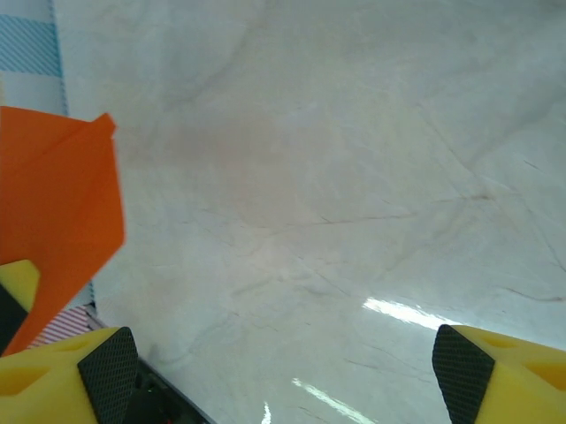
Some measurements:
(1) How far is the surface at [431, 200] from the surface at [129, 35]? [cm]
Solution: About 37 centimeters.
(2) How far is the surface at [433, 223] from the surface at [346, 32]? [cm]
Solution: About 12 centimeters.
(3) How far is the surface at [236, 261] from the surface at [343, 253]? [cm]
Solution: About 12 centimeters.
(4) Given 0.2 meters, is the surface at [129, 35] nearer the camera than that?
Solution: No.
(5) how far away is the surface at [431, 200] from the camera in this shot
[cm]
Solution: The surface at [431, 200] sits about 19 centimeters away.
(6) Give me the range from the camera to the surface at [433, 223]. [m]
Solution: Its depth is about 0.19 meters.
